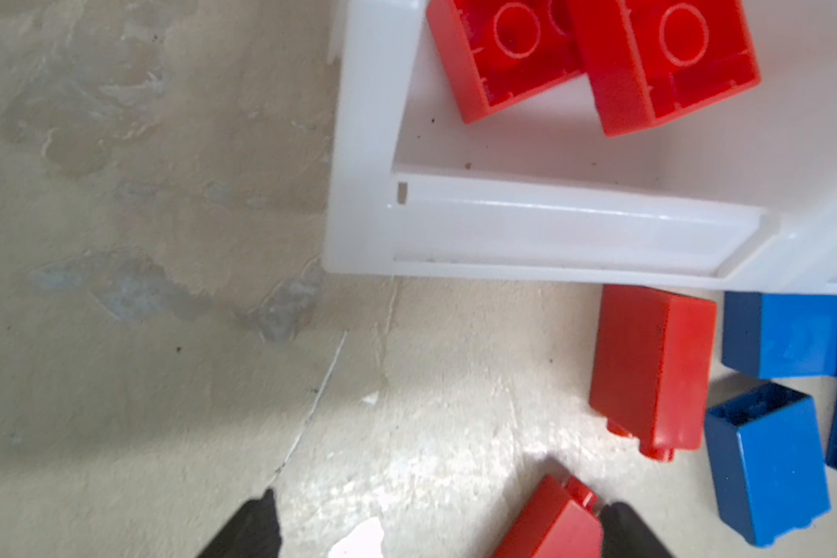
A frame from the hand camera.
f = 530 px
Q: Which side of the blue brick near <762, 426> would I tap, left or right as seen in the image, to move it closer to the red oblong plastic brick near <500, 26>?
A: Right.
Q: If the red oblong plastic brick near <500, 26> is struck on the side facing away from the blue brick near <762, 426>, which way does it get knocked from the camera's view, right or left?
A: Right.
